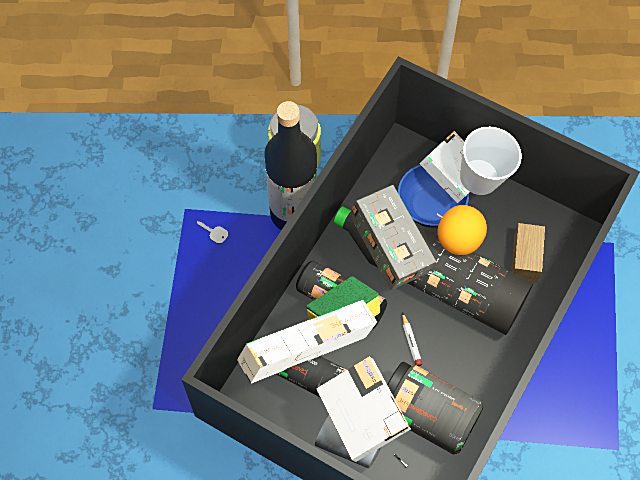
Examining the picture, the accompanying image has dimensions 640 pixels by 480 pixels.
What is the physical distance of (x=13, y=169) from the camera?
1.81 meters

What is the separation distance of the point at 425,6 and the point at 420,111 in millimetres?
1313

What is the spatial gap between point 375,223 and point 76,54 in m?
1.61

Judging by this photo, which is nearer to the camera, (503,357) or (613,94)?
(503,357)

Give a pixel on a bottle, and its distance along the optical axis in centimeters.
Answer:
(288,165), 157.5 centimeters

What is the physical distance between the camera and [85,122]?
1.85m

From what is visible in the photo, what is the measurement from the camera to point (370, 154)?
1792mm

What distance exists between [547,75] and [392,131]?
1.20 metres

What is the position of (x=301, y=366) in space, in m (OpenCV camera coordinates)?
(-0.026, 0.180, 1.577)

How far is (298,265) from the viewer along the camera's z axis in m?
1.71

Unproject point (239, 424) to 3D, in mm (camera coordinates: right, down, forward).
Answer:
(-110, 251, 1510)

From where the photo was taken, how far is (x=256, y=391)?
164.1 centimetres

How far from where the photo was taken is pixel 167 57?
115.65 inches

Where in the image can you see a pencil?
[411,341]

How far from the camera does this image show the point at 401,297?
1.71 metres

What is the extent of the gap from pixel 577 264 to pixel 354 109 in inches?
48.74

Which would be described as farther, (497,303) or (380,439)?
(497,303)

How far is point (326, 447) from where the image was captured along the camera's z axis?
156.2 centimetres

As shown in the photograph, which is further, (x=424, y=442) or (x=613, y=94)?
(x=613, y=94)
